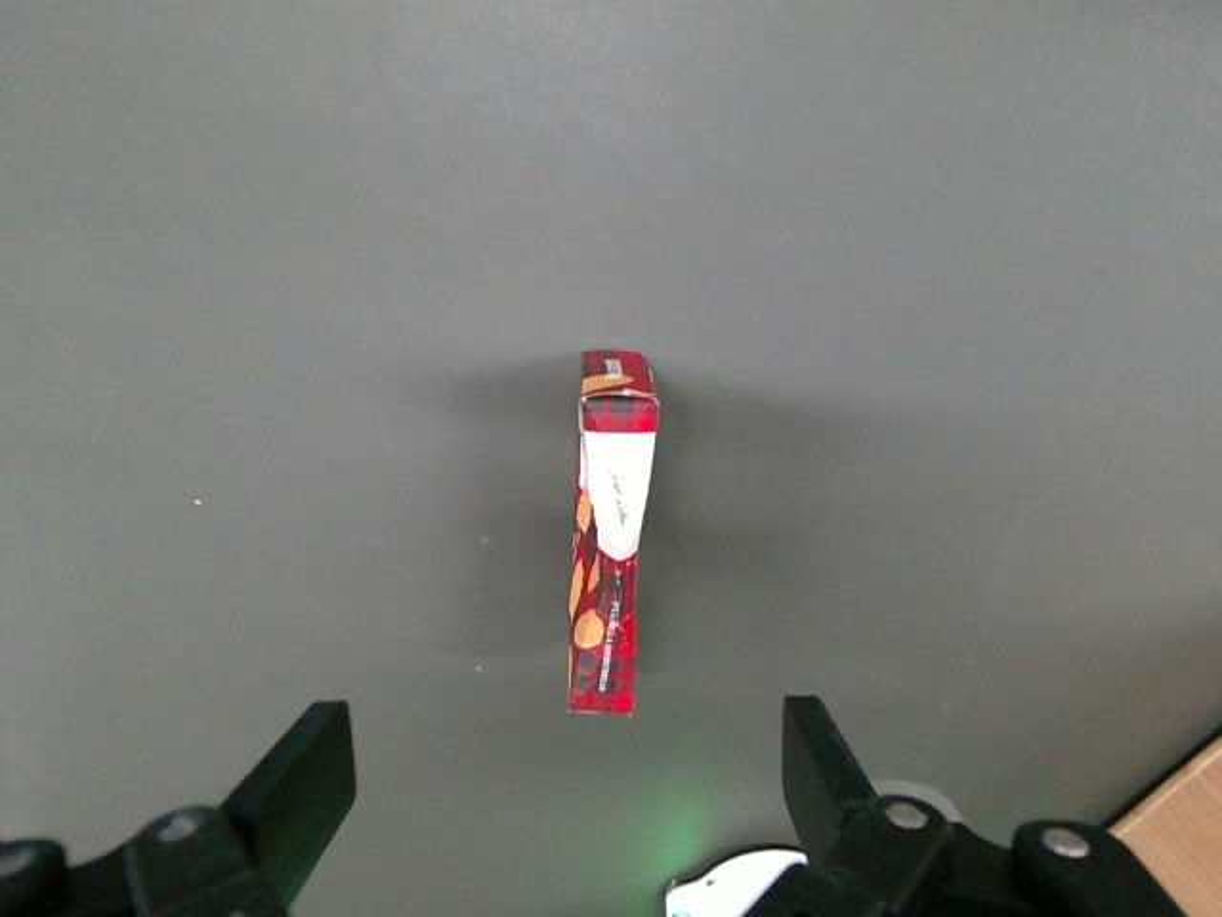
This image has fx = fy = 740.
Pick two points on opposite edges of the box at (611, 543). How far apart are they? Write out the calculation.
True size ≈ 22.6 cm
Edge pixels: (603, 711), (621, 352)
Apparent size = √((621 − 603)² + (711 − 352)²) = 359 px
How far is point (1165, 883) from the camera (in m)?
0.596
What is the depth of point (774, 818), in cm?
64.1
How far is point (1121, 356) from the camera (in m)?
0.490
